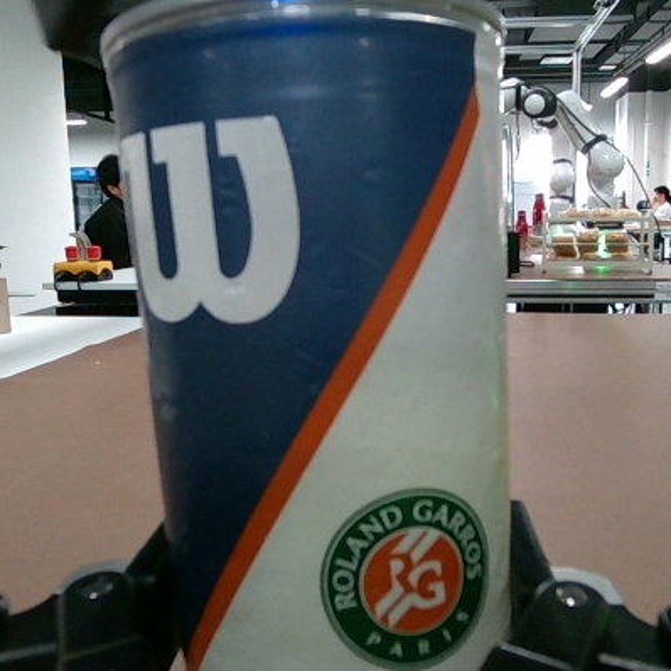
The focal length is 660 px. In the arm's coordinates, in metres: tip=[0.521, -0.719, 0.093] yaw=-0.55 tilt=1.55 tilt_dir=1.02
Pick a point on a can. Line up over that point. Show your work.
Can: at (319, 346)
Spot straight below the gripper: below the image
Error right in the image ≈ 0.001 m
Error up in the image ≈ -0.064 m (as if seen from straight overhead; perspective puts the point's pixel above the landing spot)
Image right, in the arm's axes = (cos(yaw), sin(yaw)) = (cos(-0.55), sin(-0.55)) = (0.853, -0.523)
Image up, in the arm's axes = (-sin(yaw), cos(yaw)) = (0.523, 0.853)
Move = error right × image right + error up × image up = 0.001 × (0.853, -0.523) + (-0.064) × (0.523, 0.853) = (-0.033, -0.055) m
Target = tip + move = (0.521, -0.719) + (-0.033, -0.055) = (0.488, -0.774) m
Length of the move = √((-0.033)² + (-0.055)²) = 0.064 m
Lined up before moving (within 0.02 m)? 0.064 ≥ 0.02, so no
